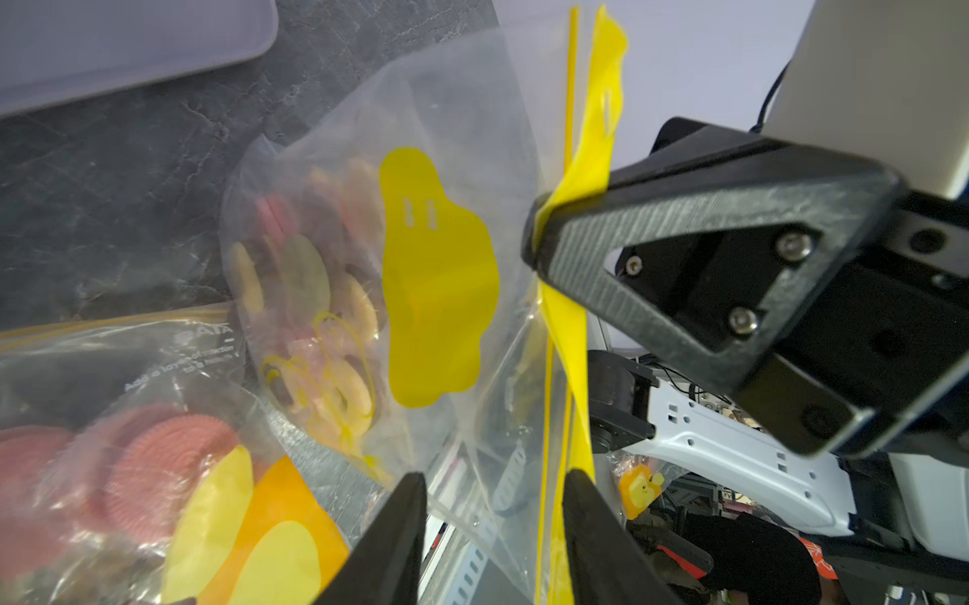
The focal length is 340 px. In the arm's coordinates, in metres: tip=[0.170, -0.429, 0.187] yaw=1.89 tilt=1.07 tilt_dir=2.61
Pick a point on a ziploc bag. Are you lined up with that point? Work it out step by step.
Ziploc bag: at (156, 496)
Where the gripper would land if it went straight down: (252, 422)
Error right in the image ~ -0.045 m
Error up in the image ~ -0.014 m
Image right, in the arm's axes = (cos(yaw), sin(yaw)) = (cos(1.89), sin(1.89)) = (-0.314, 0.949)
Image up, in the arm's axes = (-sin(yaw), cos(yaw)) = (-0.949, -0.314)
Move = error right * image right + error up * image up = -0.045 * (-0.314, 0.949) + (-0.014) * (-0.949, -0.314) = (0.027, -0.038) m
Target = tip + move = (0.170, -0.429) + (0.027, -0.038) = (0.197, -0.467) m
Distance to move = sqrt(0.027**2 + (-0.038)**2) = 0.047 m
Lined up (within 0.02 m)? 0.047 >= 0.02, so no
